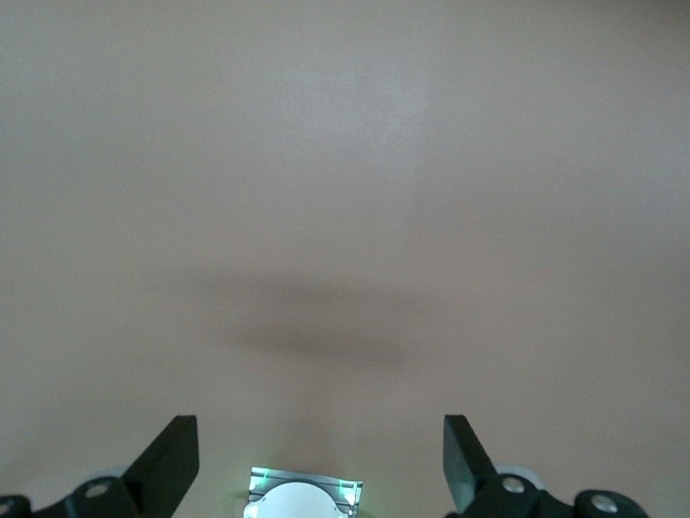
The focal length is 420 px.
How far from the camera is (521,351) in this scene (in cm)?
67.7

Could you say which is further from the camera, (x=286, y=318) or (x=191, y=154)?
(x=286, y=318)

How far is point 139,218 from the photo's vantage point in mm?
627

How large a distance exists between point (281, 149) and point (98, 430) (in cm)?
56.0

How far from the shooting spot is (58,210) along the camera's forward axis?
0.624 m

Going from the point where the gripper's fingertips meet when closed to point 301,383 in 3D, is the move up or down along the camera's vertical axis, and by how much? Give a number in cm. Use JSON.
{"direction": "down", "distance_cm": 13.4}

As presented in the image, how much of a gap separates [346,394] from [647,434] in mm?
522

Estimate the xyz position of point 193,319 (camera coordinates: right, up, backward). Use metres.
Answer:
(-0.245, -0.089, -0.661)

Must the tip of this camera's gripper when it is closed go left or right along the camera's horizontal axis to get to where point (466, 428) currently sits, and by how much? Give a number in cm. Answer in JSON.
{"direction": "right", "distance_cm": 4.9}

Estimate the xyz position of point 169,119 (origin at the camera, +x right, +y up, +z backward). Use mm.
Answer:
(-257, 208, -599)

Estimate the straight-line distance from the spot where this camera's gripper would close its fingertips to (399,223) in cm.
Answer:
49.3

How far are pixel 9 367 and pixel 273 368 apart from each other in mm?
430

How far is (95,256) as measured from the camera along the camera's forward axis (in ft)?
2.096

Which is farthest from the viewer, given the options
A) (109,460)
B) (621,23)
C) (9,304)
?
(109,460)

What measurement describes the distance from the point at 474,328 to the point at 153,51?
2.062 ft

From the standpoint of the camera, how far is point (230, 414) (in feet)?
2.282

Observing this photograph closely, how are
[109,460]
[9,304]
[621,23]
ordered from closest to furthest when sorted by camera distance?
[621,23] < [9,304] < [109,460]

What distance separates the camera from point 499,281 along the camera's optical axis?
653 mm

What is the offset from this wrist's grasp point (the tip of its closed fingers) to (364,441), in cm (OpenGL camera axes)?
(3.9, -24.0, -54.4)

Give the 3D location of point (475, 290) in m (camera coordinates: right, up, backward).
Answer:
(0.201, -0.043, -0.656)

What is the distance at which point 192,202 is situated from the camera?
623mm

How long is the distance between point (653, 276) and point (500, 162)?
0.310 metres

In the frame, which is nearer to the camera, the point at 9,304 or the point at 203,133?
the point at 203,133

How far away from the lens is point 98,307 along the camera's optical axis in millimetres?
655

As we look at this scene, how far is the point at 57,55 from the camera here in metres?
0.580

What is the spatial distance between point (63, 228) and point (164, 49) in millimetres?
307
